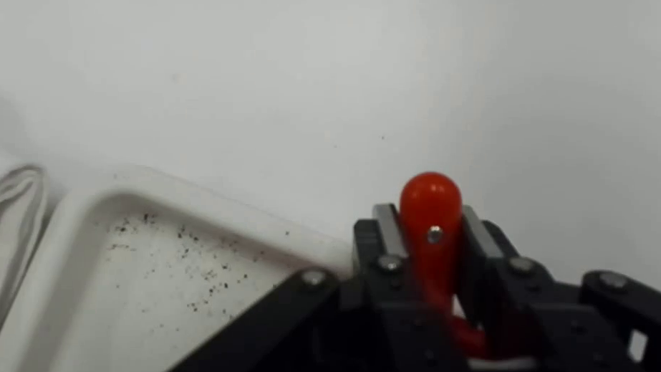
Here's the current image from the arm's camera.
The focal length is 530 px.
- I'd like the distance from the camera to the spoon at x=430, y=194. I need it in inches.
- That's 6.1 inches.
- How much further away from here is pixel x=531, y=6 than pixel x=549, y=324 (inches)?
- It's 5.8 inches farther away.
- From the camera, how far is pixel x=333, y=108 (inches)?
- It's about 9.7 inches away.
